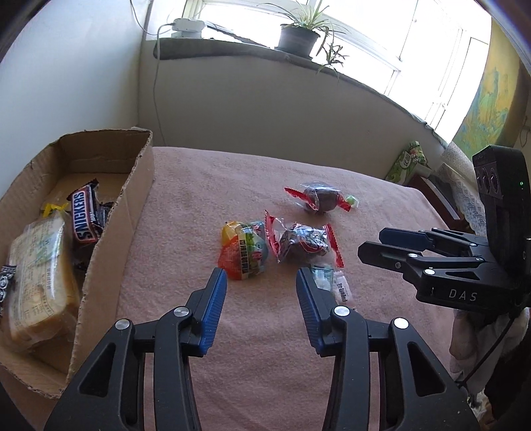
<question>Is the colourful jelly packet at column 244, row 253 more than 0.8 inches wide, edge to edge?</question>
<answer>yep</answer>
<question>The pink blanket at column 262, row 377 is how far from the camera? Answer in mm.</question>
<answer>approx. 114 millimeters</answer>
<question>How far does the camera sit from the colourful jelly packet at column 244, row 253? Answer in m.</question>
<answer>approx. 0.168 meters</answer>
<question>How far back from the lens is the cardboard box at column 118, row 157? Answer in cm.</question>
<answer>approx. 20.4 centimeters</answer>
